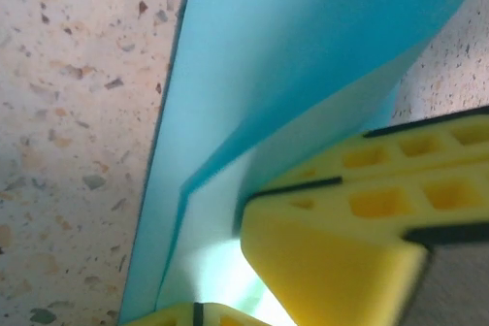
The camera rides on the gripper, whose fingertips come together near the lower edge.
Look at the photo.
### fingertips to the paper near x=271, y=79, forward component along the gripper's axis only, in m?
Looks like 0.024 m.

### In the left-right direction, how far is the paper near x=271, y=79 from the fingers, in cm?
1.7 cm to the right, roughly.

